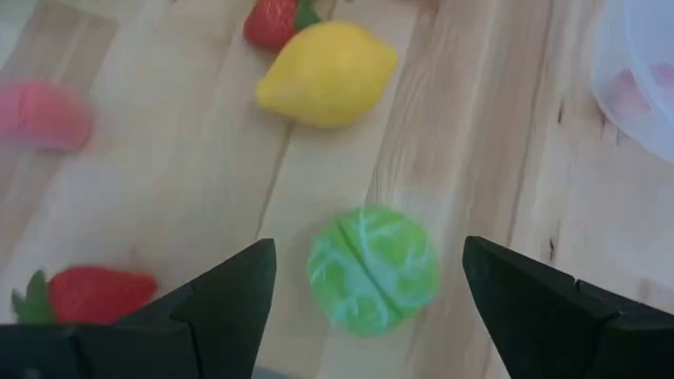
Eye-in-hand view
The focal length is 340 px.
- A hand sweeping in sideways from the left side of the frame would come level with which one first, the ball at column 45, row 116 or the yellow lemon?
- The ball
- Would sliding the yellow lemon a little rightward in the image bring it nearer to the ball?
- No
- Calling sorted(objects, key=lambda o: o.y) on pixel coordinates with y pointing down, which is last, the ball or the fruit at column 373, row 267?
- The fruit
